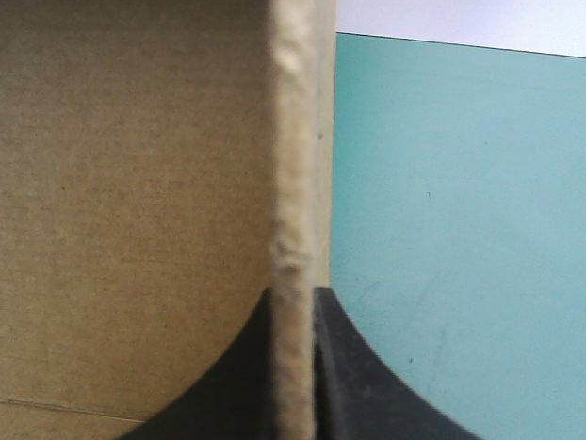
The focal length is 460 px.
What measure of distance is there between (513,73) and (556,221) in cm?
19.1

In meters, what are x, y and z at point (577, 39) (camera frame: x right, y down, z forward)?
(0.334, -0.213, 0.542)

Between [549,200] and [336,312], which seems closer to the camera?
[336,312]

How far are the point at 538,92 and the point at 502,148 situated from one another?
8.6cm

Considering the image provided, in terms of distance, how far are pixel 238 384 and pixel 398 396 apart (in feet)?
0.084

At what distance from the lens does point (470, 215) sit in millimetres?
476

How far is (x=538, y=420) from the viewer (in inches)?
15.38

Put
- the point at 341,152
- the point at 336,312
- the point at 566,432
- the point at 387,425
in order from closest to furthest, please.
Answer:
1. the point at 387,425
2. the point at 336,312
3. the point at 566,432
4. the point at 341,152

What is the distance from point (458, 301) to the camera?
0.442 metres

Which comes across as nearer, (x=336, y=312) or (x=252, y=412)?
(x=252, y=412)

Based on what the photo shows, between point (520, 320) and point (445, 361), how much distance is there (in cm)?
7.7

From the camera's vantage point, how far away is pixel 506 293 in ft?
1.434

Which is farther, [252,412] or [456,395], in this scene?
[456,395]

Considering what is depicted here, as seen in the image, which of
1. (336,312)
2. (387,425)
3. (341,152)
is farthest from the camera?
(341,152)

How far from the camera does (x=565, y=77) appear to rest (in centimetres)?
52.3

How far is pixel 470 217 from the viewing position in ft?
1.557

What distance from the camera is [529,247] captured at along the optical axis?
451 mm

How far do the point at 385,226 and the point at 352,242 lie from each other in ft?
0.126

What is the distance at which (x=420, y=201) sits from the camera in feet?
1.615

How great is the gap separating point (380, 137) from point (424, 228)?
0.123m

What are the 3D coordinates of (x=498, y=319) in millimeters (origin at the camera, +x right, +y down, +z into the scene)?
(186, 90, 429)

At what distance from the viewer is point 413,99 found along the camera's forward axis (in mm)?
549

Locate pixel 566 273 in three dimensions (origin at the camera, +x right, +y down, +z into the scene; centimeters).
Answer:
(25.2, 4.9, 43.5)
